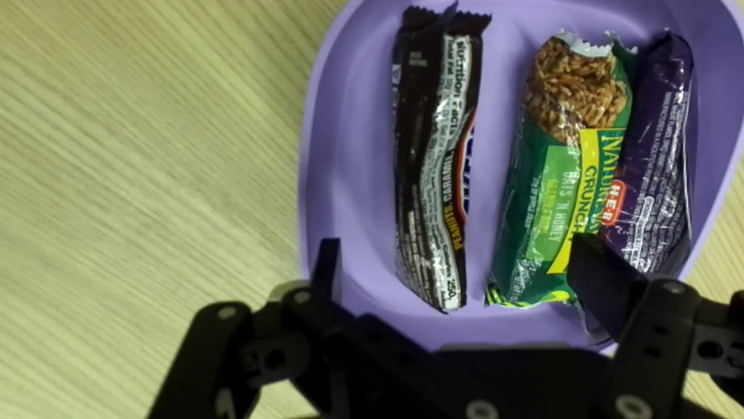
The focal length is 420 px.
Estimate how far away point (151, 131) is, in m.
0.171
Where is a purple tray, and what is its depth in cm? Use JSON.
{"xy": [344, 194], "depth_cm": 19.3}
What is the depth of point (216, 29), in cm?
16.0
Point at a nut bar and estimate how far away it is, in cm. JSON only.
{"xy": [437, 51], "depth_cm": 14.8}
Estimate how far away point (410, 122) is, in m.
0.158
